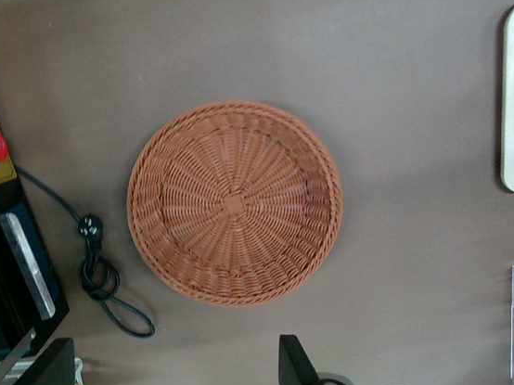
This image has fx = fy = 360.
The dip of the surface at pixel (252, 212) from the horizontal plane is 1°.
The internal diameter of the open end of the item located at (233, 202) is 0.27 m.
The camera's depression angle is 76°.
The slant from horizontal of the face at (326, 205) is 49°.
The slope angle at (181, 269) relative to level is 54°.
